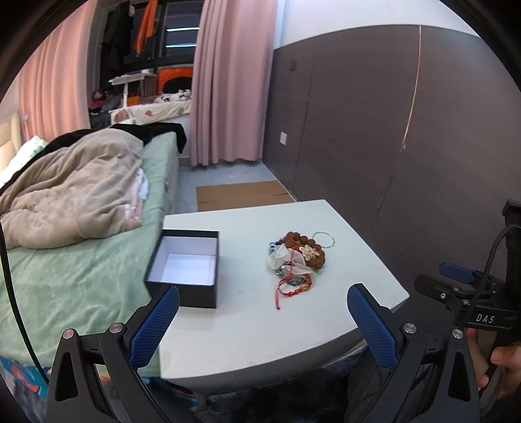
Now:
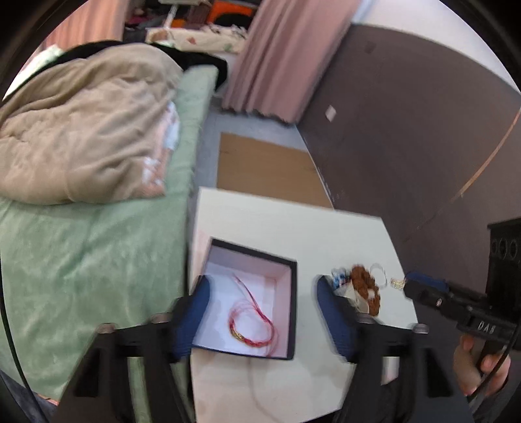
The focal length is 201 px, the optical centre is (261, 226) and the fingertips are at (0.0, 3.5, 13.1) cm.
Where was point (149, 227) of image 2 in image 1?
[133, 244]
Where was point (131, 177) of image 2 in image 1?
[118, 217]
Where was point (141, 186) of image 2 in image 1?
[125, 221]
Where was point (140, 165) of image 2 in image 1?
[122, 209]
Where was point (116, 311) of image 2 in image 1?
[111, 291]
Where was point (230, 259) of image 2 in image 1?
[179, 244]
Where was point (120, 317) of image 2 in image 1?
[114, 294]
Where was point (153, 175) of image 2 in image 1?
[132, 214]
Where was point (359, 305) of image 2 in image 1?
[295, 259]
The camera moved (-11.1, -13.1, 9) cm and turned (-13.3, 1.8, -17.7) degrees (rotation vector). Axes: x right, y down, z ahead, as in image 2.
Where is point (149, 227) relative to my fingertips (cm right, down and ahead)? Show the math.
Match in image 1: (133, 244)
Lens distortion: too large to triangulate
Depth ≈ 25.3 cm
Right of the camera ≈ -16.0 cm
Down from the camera ≈ 0.2 cm
Offset = (right, down, depth) − fingertips = (-16.0, 0.2, 25.3) − (0.0, 3.5, 13.1) = (-16.0, -3.3, 12.2) cm
Between the fingers? no
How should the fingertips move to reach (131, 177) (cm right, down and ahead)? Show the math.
Match in image 1: (118, 217)
Lens distortion: too large to triangulate
Depth ≈ 25.4 cm
Right of the camera ≈ -20.1 cm
Down from the camera ≈ -7.5 cm
Offset = (right, down, depth) − fingertips = (-20.1, -7.5, 25.4) − (0.0, 3.5, 13.1) = (-20.1, -11.0, 12.3) cm
Between the fingers? no
